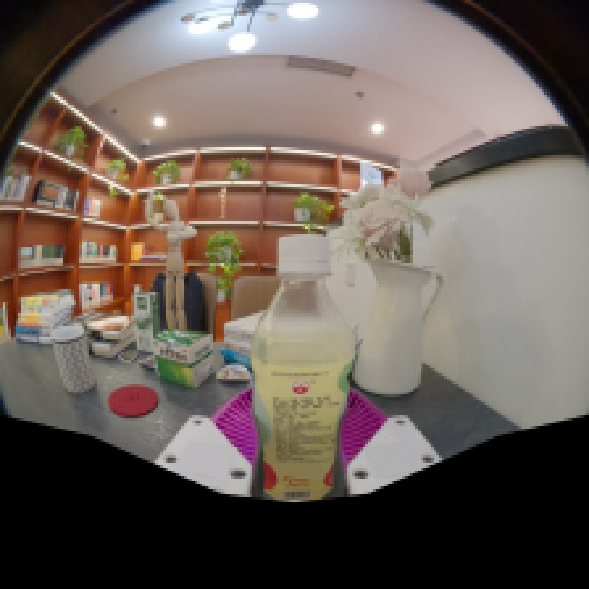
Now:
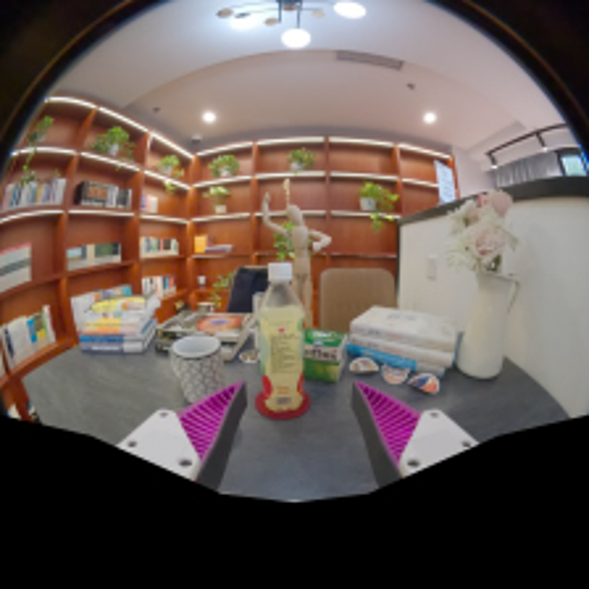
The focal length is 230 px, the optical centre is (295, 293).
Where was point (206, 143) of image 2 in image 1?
[153, 148]
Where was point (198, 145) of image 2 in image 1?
[146, 150]
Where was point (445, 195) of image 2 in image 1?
hidden
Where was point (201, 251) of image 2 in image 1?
[137, 258]
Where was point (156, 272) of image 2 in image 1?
[94, 278]
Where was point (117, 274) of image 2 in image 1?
[59, 277]
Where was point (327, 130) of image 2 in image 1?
[269, 139]
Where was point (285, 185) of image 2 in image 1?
[221, 193]
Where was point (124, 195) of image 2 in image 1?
[72, 197]
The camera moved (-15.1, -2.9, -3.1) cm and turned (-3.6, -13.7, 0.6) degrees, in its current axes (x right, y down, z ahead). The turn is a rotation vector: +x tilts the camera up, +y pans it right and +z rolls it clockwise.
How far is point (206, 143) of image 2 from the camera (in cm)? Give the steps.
Match in image 1: (153, 148)
Lens distortion: too large to triangulate
Depth by eye ≈ 220.9 cm
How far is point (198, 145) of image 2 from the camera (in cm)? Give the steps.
Match in image 1: (146, 150)
Lens distortion: too large to triangulate
Depth by eye ≈ 222.2 cm
